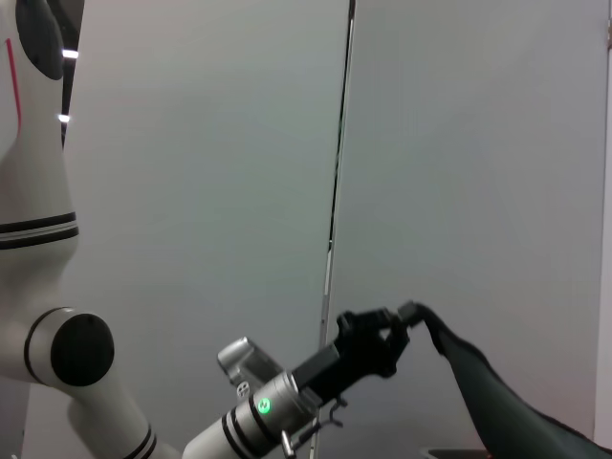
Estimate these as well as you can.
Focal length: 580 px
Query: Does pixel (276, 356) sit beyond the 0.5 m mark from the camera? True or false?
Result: True
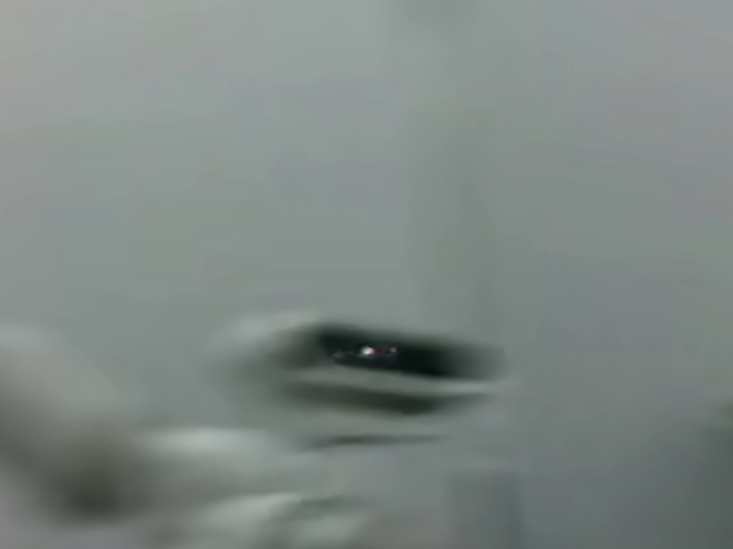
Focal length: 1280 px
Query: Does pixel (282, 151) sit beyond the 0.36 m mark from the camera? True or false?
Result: True
